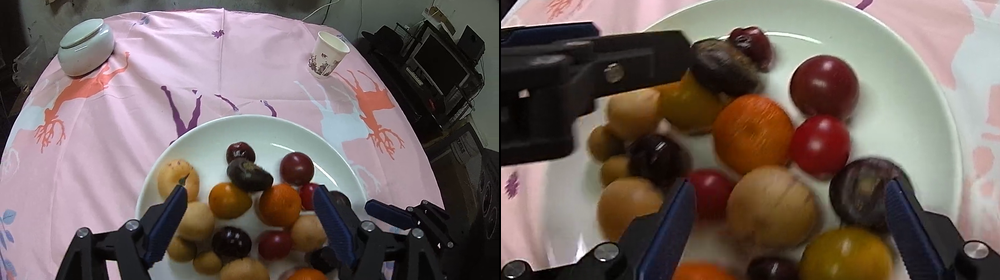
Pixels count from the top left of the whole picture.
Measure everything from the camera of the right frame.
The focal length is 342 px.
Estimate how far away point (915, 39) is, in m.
0.24
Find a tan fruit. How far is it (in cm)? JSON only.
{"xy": [770, 205], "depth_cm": 14.5}
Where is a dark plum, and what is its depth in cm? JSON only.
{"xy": [863, 191], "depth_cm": 15.5}
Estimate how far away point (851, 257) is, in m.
0.12
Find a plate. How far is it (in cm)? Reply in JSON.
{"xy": [923, 88], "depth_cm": 18.0}
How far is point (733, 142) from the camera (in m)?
0.17
